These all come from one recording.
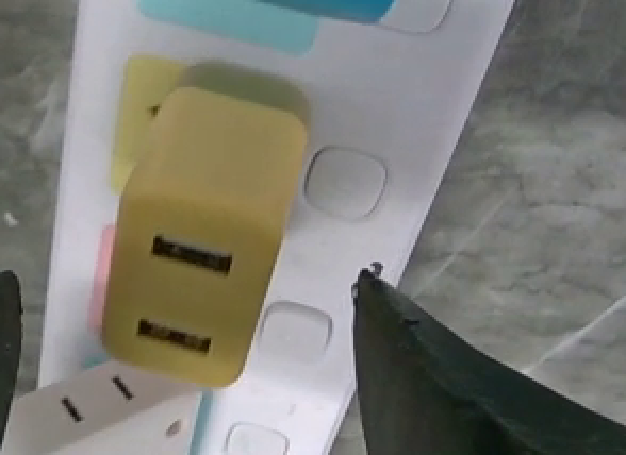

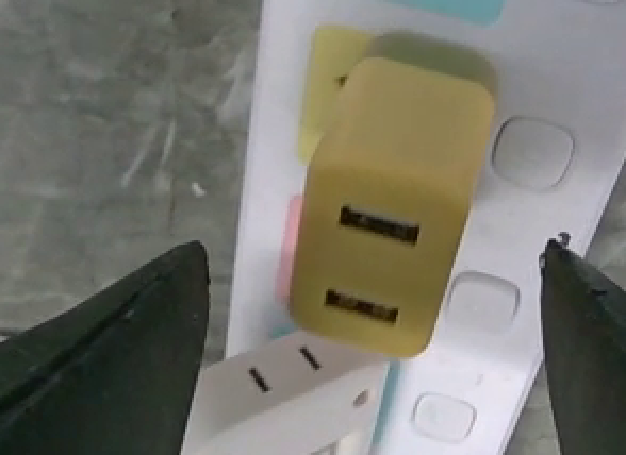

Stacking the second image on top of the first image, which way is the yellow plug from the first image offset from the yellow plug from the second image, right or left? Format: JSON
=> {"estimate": "left"}
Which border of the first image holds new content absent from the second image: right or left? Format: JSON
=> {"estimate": "right"}
